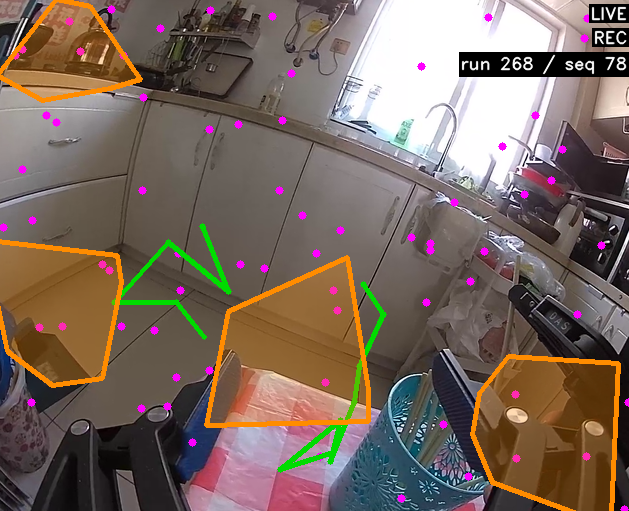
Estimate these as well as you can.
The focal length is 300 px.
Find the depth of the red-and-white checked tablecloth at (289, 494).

23.6 centimeters from the camera.

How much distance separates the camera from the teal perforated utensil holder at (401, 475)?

Maybe 16.5 centimeters.

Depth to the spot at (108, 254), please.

116.6 centimeters or so.

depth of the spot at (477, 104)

About 135.3 centimeters.

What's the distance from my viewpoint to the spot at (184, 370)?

About 83.8 centimeters from the camera.

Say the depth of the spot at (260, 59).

It's 136.8 centimeters away.

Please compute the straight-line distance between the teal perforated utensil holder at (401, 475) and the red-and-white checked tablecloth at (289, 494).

I get 14.6 centimeters.

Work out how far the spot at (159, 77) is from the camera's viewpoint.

About 115.1 centimeters.

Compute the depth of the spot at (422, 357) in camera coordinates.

I'd say 100.6 centimeters.

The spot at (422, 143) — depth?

144.6 centimeters, roughly.

